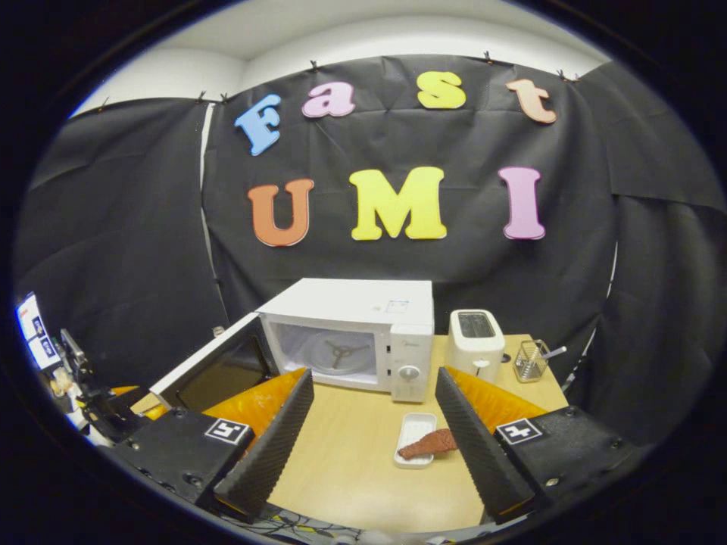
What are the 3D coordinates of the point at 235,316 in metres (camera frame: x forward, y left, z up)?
(1.174, 0.703, -0.269)

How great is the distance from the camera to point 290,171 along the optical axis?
3.047ft

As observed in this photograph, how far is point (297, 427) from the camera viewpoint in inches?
3.92

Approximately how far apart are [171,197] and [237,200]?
1.125 feet

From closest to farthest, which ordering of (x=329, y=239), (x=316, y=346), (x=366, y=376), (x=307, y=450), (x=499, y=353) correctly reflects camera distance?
1. (x=307, y=450)
2. (x=499, y=353)
3. (x=366, y=376)
4. (x=316, y=346)
5. (x=329, y=239)

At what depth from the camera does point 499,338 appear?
485 mm

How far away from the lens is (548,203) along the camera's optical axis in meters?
0.67

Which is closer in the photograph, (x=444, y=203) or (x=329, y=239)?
(x=444, y=203)

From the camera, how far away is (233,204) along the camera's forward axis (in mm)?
1021

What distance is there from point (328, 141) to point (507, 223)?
79.6 centimetres

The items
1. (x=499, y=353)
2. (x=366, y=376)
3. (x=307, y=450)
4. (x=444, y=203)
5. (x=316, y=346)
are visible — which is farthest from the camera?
(x=444, y=203)

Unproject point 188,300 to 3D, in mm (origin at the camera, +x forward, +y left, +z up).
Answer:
(839, 756, -132)

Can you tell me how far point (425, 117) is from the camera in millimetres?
751

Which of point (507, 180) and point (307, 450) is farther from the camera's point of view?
point (507, 180)

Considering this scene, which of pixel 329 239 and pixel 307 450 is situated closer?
pixel 307 450

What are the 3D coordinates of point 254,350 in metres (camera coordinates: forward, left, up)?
(0.508, 0.261, -0.207)

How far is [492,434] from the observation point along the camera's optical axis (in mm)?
67

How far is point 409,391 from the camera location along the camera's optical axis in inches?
18.34

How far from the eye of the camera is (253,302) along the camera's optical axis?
112.3 centimetres

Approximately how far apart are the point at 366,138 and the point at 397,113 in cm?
18.6

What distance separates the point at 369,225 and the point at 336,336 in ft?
1.59

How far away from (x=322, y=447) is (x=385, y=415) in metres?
0.17

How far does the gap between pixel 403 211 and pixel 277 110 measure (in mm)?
833
